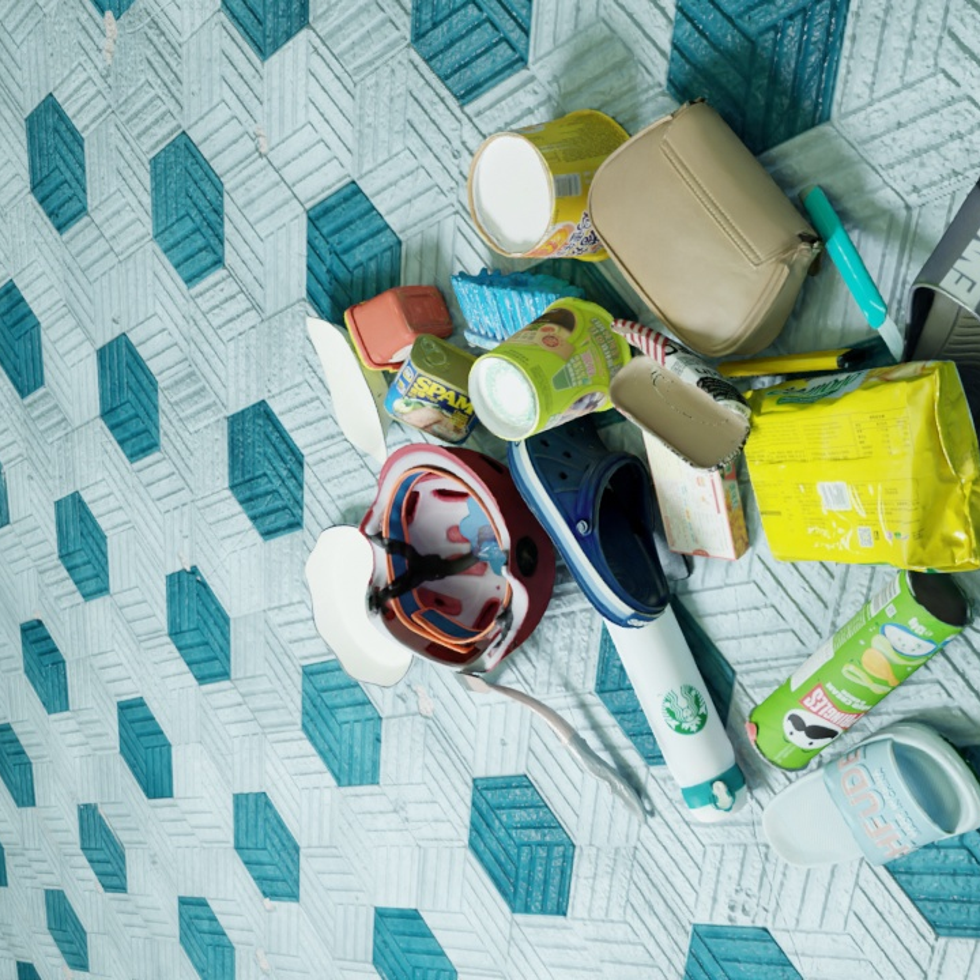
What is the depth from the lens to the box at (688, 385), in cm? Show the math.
Opposite edges: (612, 326), (750, 431)
Physical size across the line of sight ≈ 14.6 cm
Size in the image = √((750 - 612)² + (431 - 326)²) = 173 px
Focal length ≈ 1250 px
Depth = focal length · physical size / size in the image = 1250 · 14.6 / 173 = 105.5 cm
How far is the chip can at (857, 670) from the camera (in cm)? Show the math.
Opposite edges: (761, 755), (955, 580)
Physical size across the line of sight ≈ 22.1 cm
Size in the image = √((955 - 761)² + (755 - 580)²) = 261 px
Depth = focal length · physical size / size in the image = 1250 · 22.1 / 261 = 105.8 cm
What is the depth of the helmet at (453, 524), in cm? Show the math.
Opposite edges: (457, 447), (457, 667)
Physical size across the line of sight ≈ 22.8 cm
Size in the image = 667 - 447 = 220 px
Depth = focal length · physical size / size in the image = 1250 · 22.8 / 220 = 129.5 cm
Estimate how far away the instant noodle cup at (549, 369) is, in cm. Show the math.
Opposite edges: (476, 416), (612, 317)
Physical size across the line of sight ≈ 15.1 cm
Size in the image = √((612 - 476)² + (416 - 317)²) = 168 px
Depth = focal length · physical size / size in the image = 1250 · 15.1 / 168 = 112.4 cm
